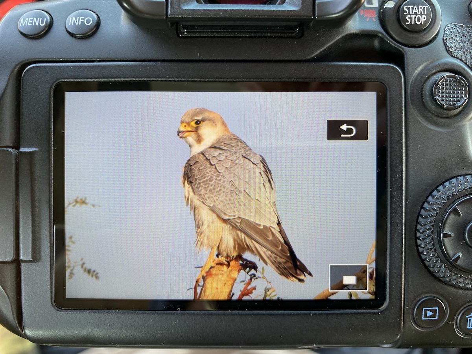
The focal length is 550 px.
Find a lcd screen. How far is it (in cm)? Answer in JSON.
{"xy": [220, 195], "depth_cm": 11.2}
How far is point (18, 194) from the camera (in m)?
0.112
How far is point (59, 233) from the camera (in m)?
0.112
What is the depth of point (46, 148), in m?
0.112
